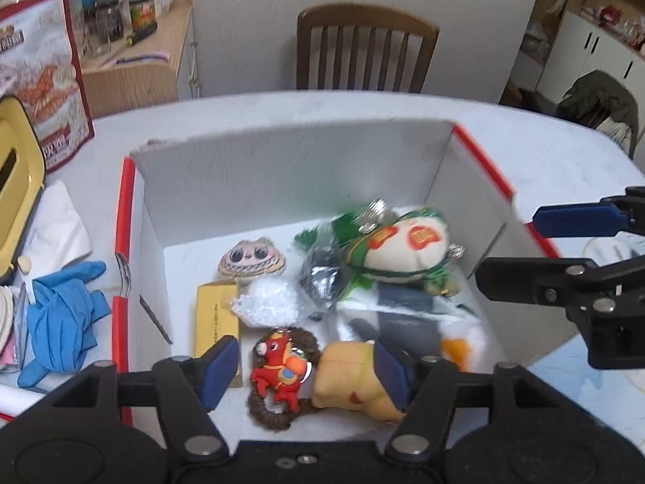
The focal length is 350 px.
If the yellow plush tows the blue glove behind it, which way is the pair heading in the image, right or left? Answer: Right.
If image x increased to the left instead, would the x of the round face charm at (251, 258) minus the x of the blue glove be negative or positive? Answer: Negative.
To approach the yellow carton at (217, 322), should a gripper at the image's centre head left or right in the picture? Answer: Left.
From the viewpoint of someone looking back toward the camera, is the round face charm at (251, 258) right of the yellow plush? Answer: Yes.
